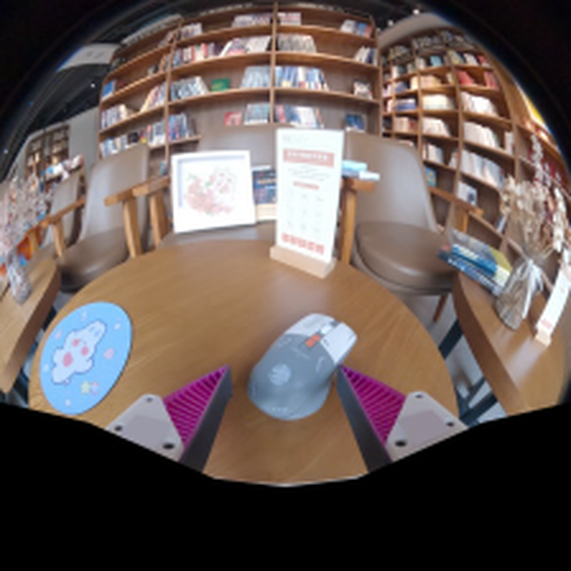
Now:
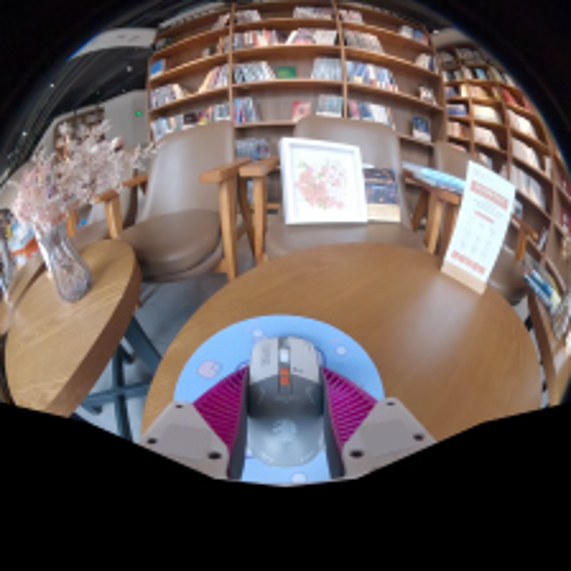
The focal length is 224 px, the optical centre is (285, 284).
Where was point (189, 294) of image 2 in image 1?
hidden
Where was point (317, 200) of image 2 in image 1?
[204, 207]
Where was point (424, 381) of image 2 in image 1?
[165, 362]
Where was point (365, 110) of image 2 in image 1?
[292, 114]
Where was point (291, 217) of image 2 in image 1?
[180, 227]
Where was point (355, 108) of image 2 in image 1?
[281, 113]
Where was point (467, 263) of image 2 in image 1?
[301, 244]
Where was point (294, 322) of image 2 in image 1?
[103, 308]
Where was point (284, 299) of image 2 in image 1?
[108, 293]
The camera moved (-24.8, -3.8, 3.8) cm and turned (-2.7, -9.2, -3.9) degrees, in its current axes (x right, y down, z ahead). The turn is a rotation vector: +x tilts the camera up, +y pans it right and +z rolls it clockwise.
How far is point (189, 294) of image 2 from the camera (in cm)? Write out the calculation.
Match in image 1: hidden, so can't triangulate
Depth ~ 109.1 cm
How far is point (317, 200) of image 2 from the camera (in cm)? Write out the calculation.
Match in image 1: (204, 207)
Lens distortion: too large to triangulate
Depth ~ 68.2 cm
